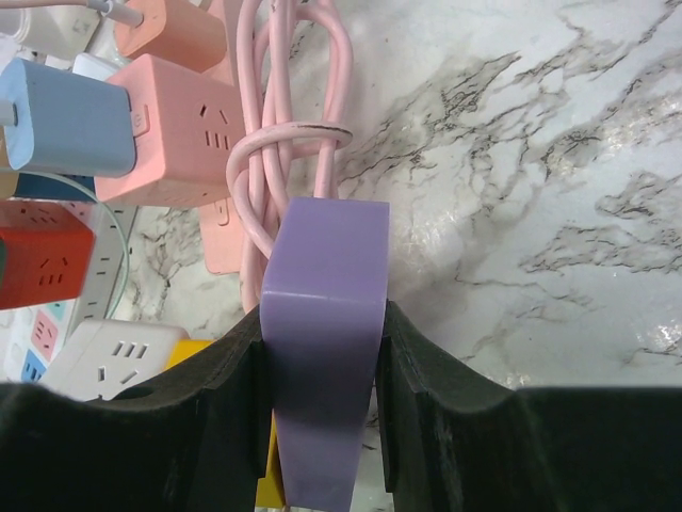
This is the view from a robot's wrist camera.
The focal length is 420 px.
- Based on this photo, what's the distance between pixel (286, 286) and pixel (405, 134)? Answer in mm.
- They're about 151mm apart.
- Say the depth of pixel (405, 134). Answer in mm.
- Its depth is about 224mm.
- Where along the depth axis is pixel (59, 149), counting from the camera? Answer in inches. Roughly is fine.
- That's 7in.
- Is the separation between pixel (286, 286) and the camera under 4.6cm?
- No.
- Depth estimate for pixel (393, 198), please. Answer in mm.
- The depth is 229mm.
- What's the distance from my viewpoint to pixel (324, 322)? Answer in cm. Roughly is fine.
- Around 10cm.
